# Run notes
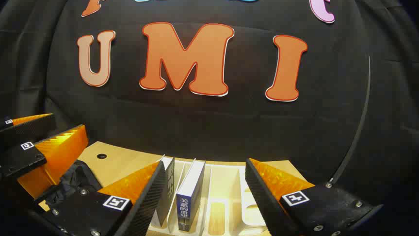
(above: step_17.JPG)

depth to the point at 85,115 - 26.9 inches
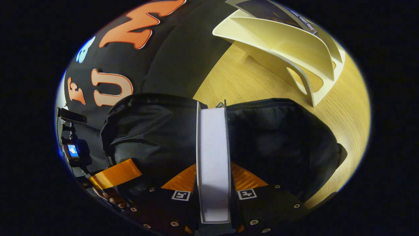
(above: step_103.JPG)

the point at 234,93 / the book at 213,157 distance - 11.4 inches
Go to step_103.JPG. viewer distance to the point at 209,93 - 19.6 inches
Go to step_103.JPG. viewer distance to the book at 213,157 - 4.3 inches
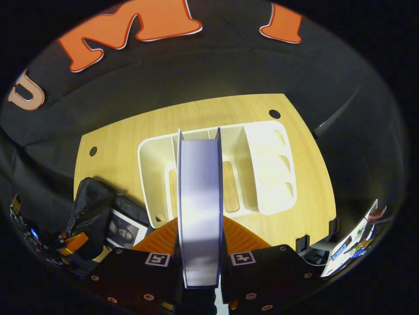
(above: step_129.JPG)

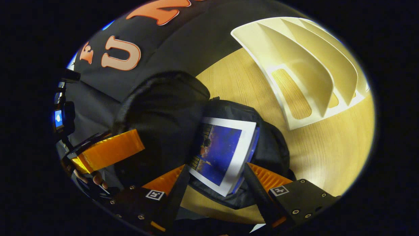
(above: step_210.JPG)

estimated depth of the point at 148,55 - 16.2 inches
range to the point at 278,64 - 9.7 inches
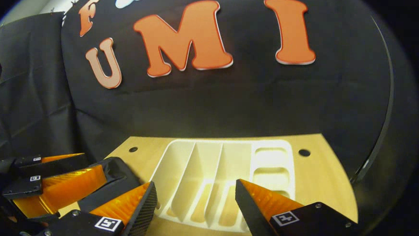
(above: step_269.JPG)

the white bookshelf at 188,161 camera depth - 15.4 inches
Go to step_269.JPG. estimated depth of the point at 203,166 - 18.7 inches
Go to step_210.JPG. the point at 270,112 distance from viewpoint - 9.2 inches
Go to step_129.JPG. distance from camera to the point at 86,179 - 14.4 inches
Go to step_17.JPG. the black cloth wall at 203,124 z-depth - 25.2 inches
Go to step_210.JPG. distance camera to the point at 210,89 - 18.3 inches
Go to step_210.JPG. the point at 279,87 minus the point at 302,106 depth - 2.2 inches
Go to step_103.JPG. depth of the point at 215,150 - 4.4 inches
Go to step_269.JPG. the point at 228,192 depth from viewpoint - 16.9 inches
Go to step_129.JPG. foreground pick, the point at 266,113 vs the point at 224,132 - the point at 224,132
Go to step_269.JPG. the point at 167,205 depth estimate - 15.3 inches
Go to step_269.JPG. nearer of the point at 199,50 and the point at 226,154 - the point at 226,154
